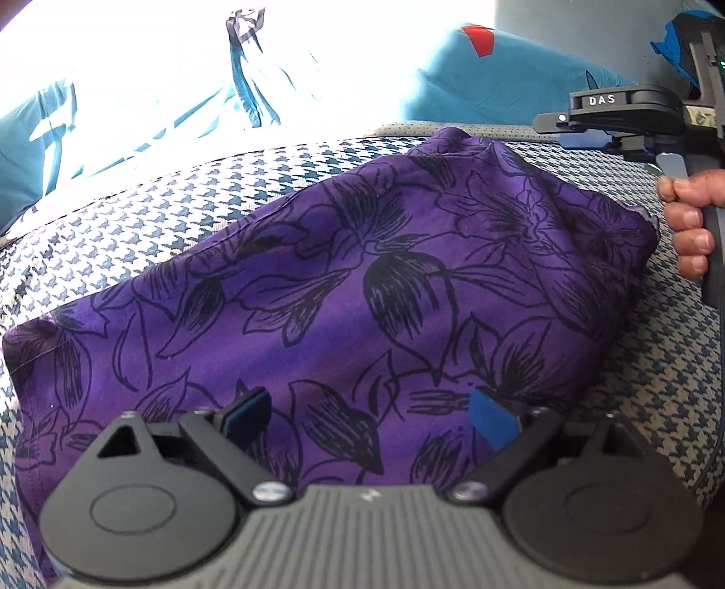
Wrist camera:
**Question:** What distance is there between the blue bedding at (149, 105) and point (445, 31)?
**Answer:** 15.8 inches

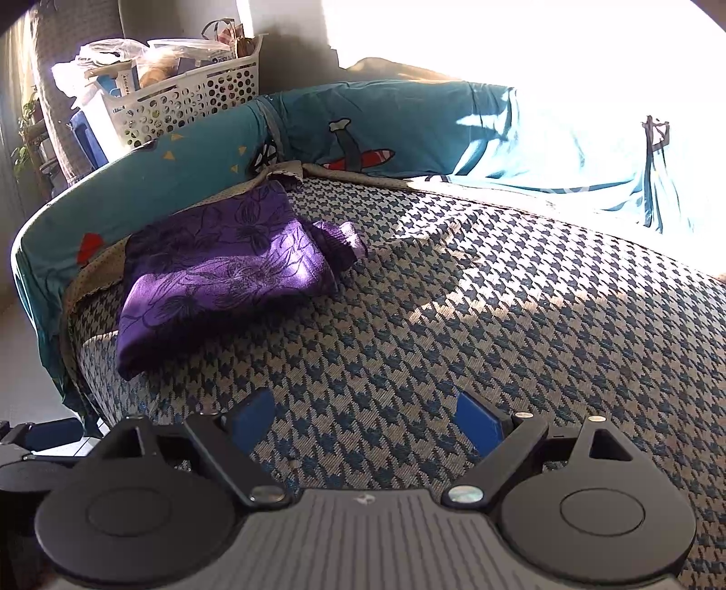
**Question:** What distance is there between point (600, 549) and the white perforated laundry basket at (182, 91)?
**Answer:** 30.3 inches

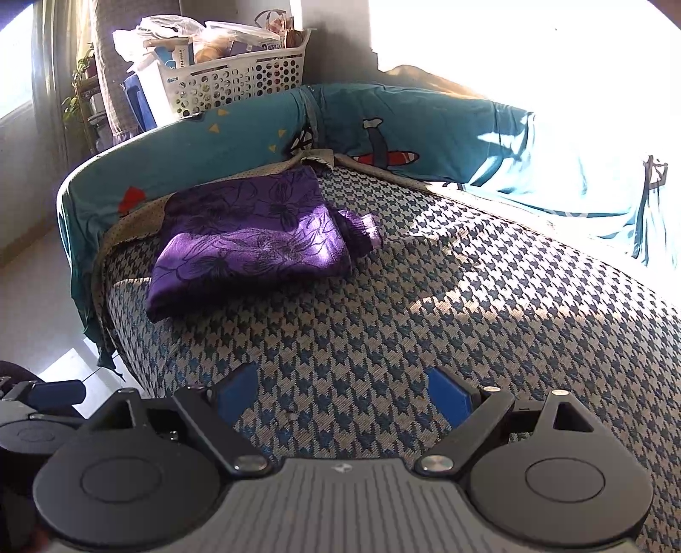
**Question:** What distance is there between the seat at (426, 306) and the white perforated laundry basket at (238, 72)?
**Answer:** 24.8 inches

